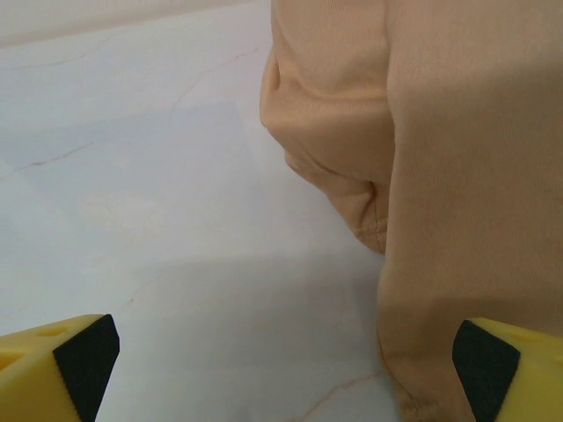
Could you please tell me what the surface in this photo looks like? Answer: It is a smooth, slightly shiny white surface with faint pinkish-brown veins, like marble.
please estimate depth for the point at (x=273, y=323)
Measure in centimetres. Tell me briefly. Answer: About 15.6 cm from the camera.
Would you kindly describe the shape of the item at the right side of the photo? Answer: It is soft and irregular, with loose folds and a bunched-up edge.
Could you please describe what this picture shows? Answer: A tan or peach-coloured cloth lies loosely folded on a white, marble-like surface, with the yellow and dark grey tips of a gripper visible at the bottom corners.
